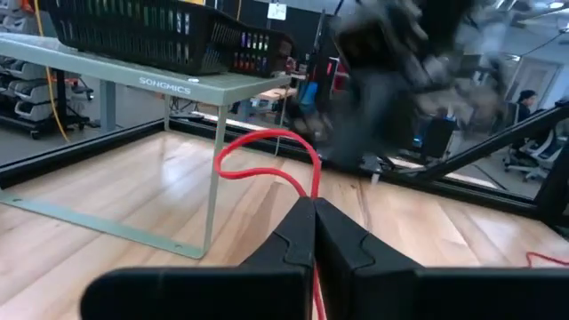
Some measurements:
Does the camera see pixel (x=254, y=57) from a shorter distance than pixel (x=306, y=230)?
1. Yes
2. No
2
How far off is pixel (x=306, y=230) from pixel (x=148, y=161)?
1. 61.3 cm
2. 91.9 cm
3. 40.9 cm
3
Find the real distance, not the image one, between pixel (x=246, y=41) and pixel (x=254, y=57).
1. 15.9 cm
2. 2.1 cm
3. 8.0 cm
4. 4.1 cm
2
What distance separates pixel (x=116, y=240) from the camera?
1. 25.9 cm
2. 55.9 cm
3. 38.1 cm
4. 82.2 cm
1
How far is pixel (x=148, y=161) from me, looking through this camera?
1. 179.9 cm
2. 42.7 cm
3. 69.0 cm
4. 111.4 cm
2
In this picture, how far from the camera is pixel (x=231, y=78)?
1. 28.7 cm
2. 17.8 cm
1
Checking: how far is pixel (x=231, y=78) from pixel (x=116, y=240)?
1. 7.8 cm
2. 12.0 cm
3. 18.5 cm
3
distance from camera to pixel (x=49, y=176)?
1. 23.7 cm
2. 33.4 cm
2
